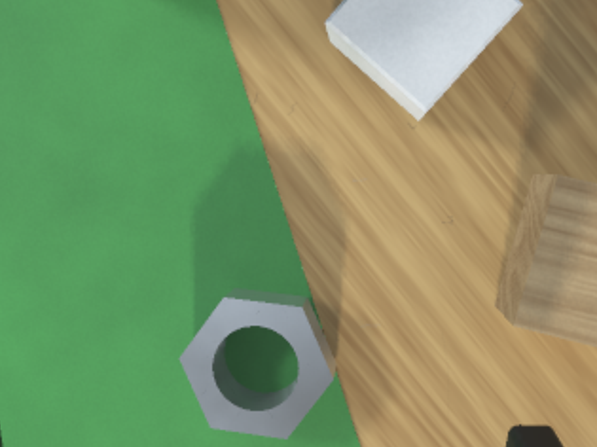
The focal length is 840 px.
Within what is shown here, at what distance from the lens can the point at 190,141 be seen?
8.32 inches

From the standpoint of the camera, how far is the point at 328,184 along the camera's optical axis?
8.26 inches

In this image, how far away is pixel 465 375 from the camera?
0.688 ft

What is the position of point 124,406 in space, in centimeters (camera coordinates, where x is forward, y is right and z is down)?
(21.7, -4.6, 4.8)

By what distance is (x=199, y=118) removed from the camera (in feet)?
0.69

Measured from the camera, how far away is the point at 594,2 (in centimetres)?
20.2

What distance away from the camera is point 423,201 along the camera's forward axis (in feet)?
0.68

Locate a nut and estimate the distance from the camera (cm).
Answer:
(245, 402), 20.2 cm

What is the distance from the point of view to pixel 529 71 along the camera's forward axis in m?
0.20

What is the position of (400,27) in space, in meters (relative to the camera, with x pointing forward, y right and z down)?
(0.178, 0.021, -0.040)

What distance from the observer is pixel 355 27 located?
0.588 ft
